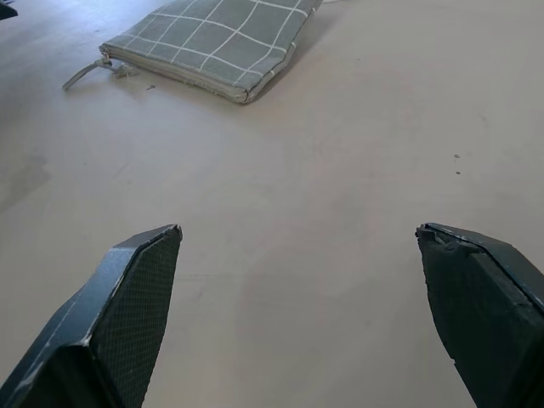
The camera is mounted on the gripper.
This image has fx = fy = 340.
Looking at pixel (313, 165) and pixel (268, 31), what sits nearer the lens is pixel (313, 165).
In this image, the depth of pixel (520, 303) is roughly 6 centimeters.
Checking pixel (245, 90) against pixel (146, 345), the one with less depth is pixel (146, 345).
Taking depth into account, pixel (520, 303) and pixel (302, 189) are 14 centimeters apart.
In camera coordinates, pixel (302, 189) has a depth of 19 centimeters.
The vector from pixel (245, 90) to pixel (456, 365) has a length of 23 centimeters.
